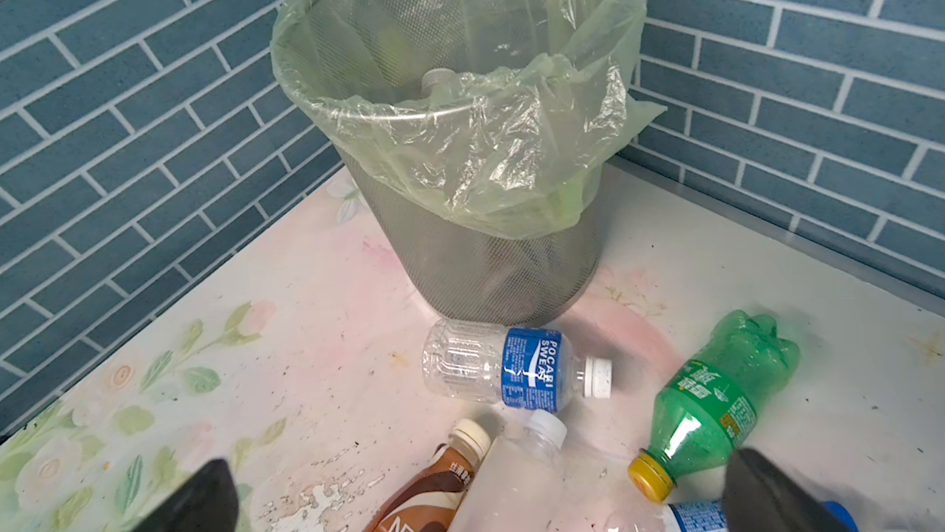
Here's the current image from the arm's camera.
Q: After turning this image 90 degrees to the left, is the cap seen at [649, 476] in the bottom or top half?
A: top
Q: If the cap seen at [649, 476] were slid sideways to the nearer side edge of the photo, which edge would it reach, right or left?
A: right
